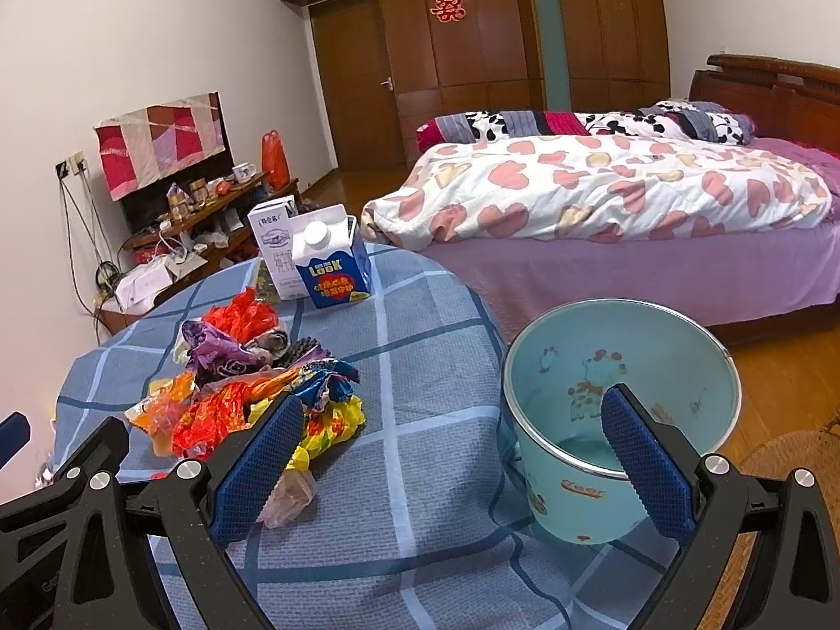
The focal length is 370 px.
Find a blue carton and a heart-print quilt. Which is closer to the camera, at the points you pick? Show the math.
Blue carton: pixel (329, 255), depth ≈ 39.6 cm
Heart-print quilt: pixel (597, 188), depth ≈ 80.4 cm
Comparison: 39.6 < 80.4
Closer to the camera: blue carton
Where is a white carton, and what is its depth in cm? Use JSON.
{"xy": [269, 218], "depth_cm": 40.1}
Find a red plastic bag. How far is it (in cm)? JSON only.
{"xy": [273, 156], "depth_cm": 194.9}
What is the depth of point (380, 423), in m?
0.26
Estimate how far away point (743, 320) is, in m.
0.90
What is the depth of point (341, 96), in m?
3.54
